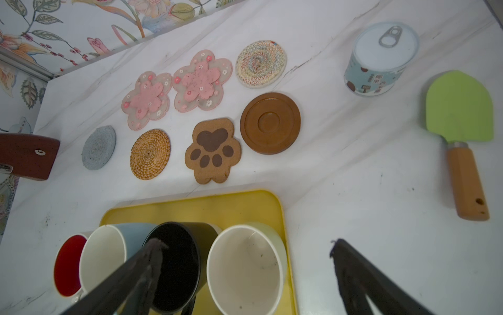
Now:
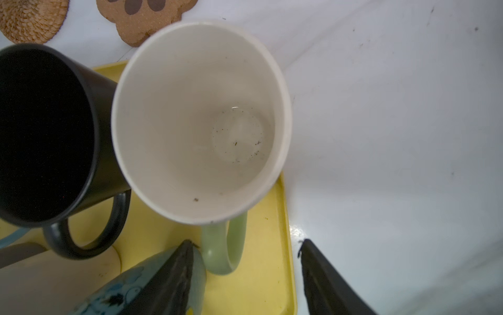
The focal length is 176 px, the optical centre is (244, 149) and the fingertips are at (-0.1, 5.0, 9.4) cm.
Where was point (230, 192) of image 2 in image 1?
[260, 301]
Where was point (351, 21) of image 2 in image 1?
[331, 178]
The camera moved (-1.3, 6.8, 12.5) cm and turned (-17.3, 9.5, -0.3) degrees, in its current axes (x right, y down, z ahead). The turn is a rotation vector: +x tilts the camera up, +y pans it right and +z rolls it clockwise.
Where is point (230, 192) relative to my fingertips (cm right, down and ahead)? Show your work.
Match in image 1: (260, 301)
Lens distortion: small, but non-square pixels can throw off triangulation
Estimated depth ≈ 10.3 cm
Right of the camera = (x - centre x) · depth / focal length = (230 - 244) · 10.3 / 176 = -0.8 cm
Down from the camera = (y - centre y) · depth / focal length = (192 - 149) · 10.3 / 176 = 2.5 cm
From the fingertips = (right, down, depth) - fingertips = (-0.8, 2.5, 10.3) - (-0.1, 5.0, 9.4) = (-0.7, -2.5, 0.9) cm
Would the fingertips close on that exact spot? no
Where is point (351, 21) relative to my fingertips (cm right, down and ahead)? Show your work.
Match in image 1: (331, 178)
Lens distortion: small, but non-square pixels can throw off triangulation
Estimated depth ≈ 16.3 cm
Right of the camera ≈ 9.9 cm
Down from the camera ≈ -11.0 cm
From the fingertips = (right, down, depth) - fingertips = (9.9, -11.0, 16.3) - (-0.1, 5.0, 9.4) = (10.0, -16.0, 6.9) cm
Would the fingertips close on that exact spot? no
